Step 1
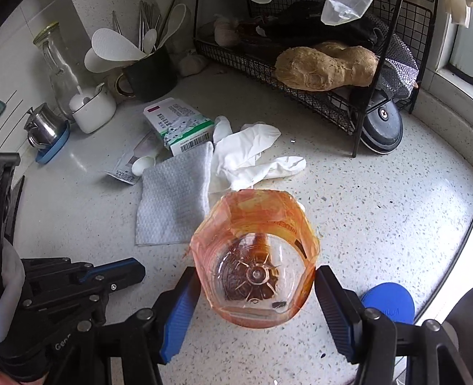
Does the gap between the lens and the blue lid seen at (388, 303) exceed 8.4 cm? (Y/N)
Y
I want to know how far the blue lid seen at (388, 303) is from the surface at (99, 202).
Measured in 3D, the distance from the blue lid seen at (388, 303) to the surface at (99, 202) is 31.7 cm.
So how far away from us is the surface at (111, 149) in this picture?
Seen from the camera, the surface at (111, 149) lies at a depth of 30.4 cm.
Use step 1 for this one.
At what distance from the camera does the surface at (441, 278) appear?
The estimated depth of the surface at (441, 278) from the camera is 11.5 cm.
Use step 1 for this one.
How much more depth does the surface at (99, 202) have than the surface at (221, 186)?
From the viewpoint, the surface at (99, 202) is farther than the surface at (221, 186) by approximately 5.9 cm.
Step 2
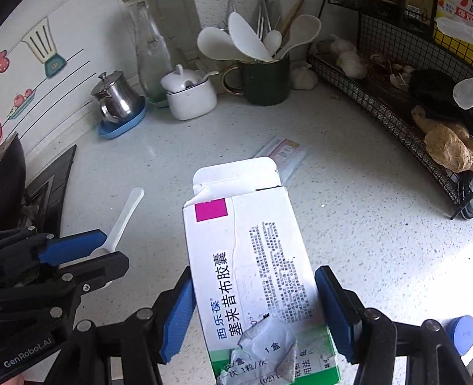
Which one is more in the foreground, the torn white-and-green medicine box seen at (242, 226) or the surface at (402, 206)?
Between the surface at (402, 206) and the torn white-and-green medicine box seen at (242, 226), the nearer to the camera turns out to be the torn white-and-green medicine box seen at (242, 226).
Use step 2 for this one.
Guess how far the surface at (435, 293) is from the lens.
The distance between the camera and the surface at (435, 293) comes out to 15.2 cm.
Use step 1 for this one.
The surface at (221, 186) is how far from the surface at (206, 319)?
The 3D distance between the surface at (206, 319) and the surface at (221, 186) comes to 10.8 cm.
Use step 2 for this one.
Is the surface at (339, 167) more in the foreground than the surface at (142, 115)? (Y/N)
Y
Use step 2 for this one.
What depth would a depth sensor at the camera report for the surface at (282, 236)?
Looking through the camera, the surface at (282, 236) is about 11.0 cm away.
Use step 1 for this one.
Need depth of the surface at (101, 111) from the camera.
The surface at (101, 111) sits 34.9 cm from the camera.
